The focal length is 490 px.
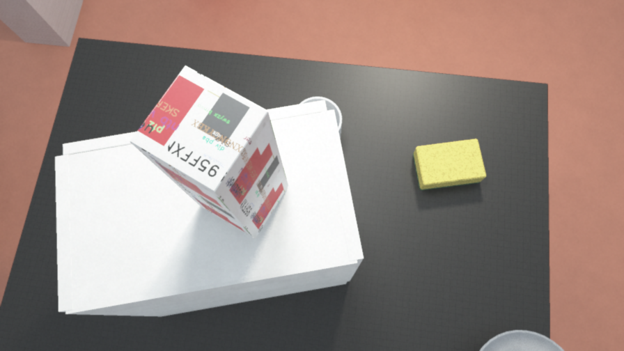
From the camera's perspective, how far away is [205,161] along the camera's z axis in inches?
13.50

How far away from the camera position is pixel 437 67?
180.4 centimetres

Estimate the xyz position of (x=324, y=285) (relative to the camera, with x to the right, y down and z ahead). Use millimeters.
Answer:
(20, 170, 765)

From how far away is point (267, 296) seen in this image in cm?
78.6

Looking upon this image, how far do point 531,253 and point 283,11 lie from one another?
4.563ft

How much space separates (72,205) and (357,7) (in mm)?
1562

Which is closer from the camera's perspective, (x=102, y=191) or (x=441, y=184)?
(x=102, y=191)

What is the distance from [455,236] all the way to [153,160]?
0.60 meters

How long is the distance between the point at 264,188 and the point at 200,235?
0.12 meters

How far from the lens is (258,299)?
81.4 centimetres

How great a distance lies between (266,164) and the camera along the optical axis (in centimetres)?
42.0

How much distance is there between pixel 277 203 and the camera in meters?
0.54

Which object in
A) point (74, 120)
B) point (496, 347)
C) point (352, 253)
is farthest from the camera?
point (74, 120)

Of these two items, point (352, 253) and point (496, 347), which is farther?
point (496, 347)

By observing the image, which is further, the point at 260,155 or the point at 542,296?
the point at 542,296

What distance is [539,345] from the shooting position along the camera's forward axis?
757 millimetres

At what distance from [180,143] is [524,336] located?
643 millimetres

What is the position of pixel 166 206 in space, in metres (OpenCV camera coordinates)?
(-0.161, 0.034, 0.545)

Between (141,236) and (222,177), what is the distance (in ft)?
0.79

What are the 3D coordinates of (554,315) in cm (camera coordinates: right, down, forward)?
(76.3, 44.1, 154.9)

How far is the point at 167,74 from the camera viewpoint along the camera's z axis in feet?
3.08

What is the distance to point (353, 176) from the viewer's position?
2.865ft

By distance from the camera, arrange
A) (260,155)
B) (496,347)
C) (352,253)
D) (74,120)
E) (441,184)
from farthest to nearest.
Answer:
1. (74,120)
2. (441,184)
3. (496,347)
4. (352,253)
5. (260,155)
